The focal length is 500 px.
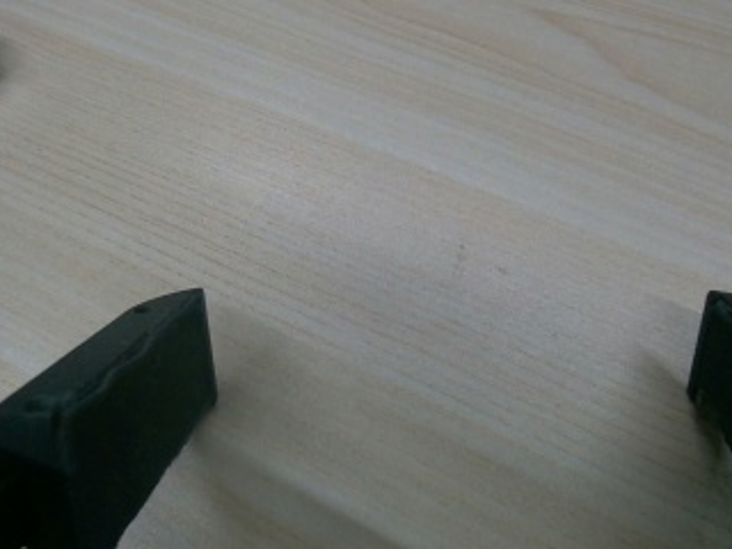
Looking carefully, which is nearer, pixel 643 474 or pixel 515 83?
pixel 643 474

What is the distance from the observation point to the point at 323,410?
0.10m

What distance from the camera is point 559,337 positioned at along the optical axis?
0.332ft

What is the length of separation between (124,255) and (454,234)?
75mm

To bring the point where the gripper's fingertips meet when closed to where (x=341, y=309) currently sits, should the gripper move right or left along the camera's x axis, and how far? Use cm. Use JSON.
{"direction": "left", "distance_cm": 2.3}

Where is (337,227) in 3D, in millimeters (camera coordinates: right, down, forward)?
(-6, -11, 117)

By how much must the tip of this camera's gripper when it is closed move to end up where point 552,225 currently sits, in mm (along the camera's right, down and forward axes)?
(26, -18, 2)

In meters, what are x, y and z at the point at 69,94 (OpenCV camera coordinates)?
(-0.081, -0.049, 0.142)

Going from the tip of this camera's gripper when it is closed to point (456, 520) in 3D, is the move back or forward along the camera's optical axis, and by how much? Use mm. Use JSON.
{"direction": "back", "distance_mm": 24}

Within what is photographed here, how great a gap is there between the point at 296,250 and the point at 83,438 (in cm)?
6.4

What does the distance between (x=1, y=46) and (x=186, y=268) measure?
100 millimetres

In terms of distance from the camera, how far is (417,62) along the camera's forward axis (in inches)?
5.51

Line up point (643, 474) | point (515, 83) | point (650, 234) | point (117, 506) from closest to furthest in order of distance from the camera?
point (117, 506), point (643, 474), point (650, 234), point (515, 83)

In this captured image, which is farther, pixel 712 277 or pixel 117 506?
pixel 712 277

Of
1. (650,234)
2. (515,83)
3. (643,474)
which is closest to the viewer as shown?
(643,474)

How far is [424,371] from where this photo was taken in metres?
0.10

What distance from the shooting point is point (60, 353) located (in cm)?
10.8

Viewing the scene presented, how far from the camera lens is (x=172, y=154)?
0.13 meters

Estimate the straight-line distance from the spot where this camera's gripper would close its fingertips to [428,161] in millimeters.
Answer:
37

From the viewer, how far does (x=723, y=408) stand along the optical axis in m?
0.07

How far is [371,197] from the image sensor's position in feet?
0.39

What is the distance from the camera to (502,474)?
9.0cm

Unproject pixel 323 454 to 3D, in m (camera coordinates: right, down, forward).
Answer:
(-0.008, 0.034, 0.095)

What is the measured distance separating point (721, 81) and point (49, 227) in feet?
0.59

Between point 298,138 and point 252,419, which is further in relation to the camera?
point 298,138

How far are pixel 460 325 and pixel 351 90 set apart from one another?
73 millimetres

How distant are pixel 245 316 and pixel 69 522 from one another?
0.06m
